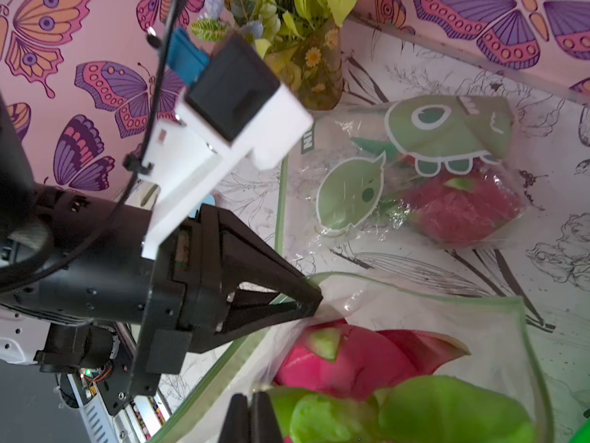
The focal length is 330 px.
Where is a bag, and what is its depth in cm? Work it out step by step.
Location: (394, 166)
Edges: (394, 102), (403, 229)
Size in the image = sqrt((403 - 394)^2 + (229 - 102)^2) = 127 px
Physical size ≈ 16.4 cm
Distance = focal length * physical size / size in the image = 330 * 16.4 / 127 = 42.6 cm
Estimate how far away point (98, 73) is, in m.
0.619
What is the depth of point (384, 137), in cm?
44.3
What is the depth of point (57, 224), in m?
0.146
